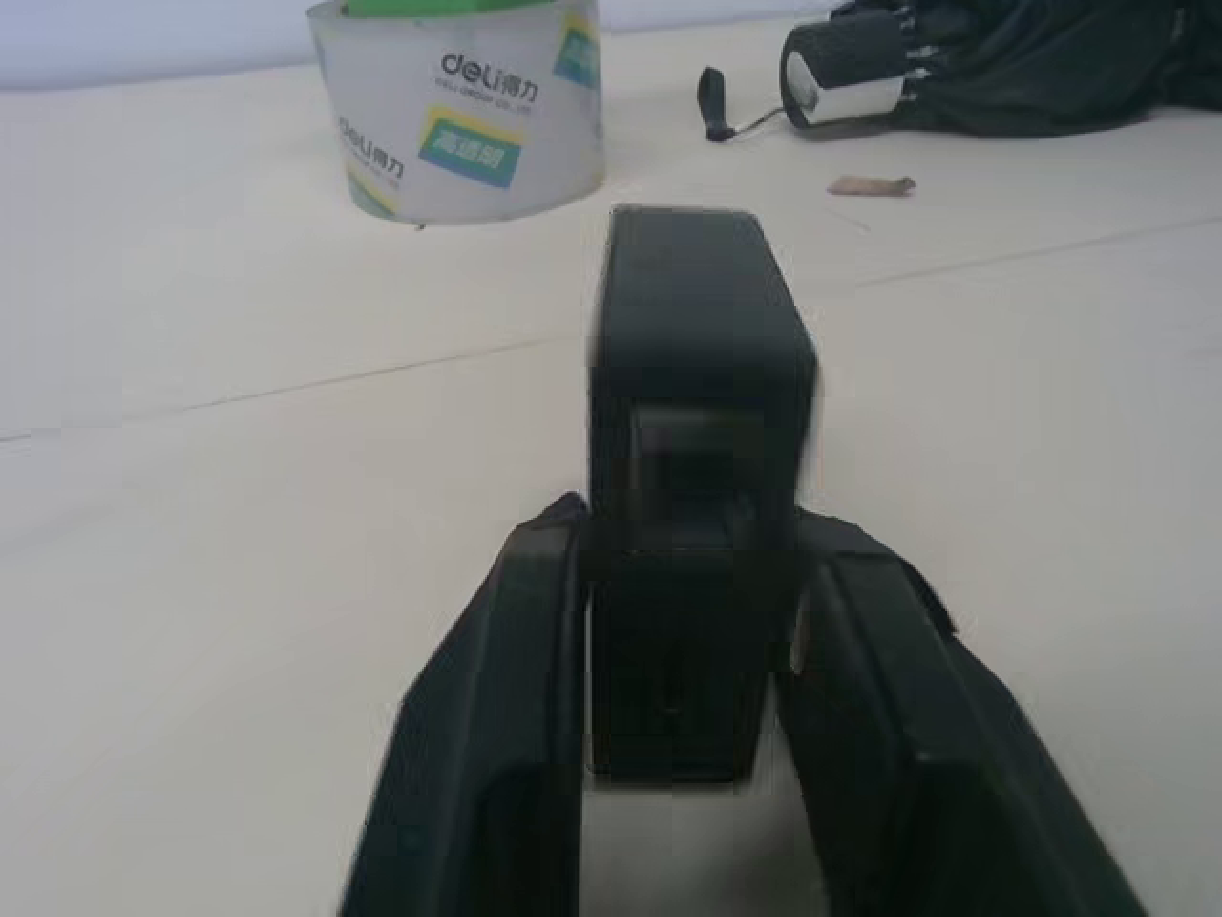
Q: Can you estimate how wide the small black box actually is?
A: Approximately 22 mm
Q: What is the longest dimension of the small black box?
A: Approximately 73 mm
